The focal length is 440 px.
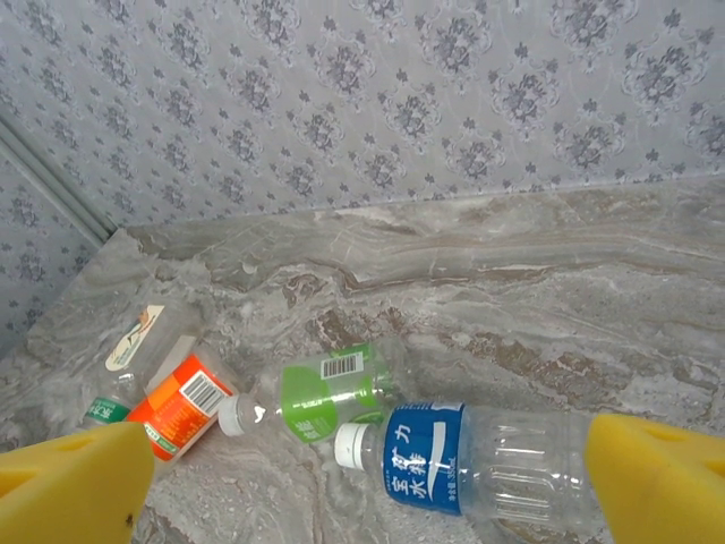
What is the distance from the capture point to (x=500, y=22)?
389 mm

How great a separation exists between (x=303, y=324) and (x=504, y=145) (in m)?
0.288

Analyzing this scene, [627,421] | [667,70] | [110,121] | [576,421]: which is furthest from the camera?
[110,121]

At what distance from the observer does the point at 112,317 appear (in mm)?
577

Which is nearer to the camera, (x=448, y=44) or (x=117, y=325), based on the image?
(x=448, y=44)

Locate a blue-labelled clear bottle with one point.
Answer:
[453, 460]

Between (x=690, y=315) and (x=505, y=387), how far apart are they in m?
0.149

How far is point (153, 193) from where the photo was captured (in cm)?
69.4

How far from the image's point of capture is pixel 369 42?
43.2 centimetres

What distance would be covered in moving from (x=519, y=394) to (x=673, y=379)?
4.09 inches

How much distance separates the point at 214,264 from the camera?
1.921 feet

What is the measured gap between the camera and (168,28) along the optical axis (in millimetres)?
477

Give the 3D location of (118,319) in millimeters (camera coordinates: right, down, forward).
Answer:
(-319, 60, 571)

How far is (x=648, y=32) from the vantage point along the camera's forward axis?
366mm

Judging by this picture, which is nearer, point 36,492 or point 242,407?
point 36,492

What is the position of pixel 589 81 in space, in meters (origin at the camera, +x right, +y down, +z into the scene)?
(0.209, -0.177, 0.405)

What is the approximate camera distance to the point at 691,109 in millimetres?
400
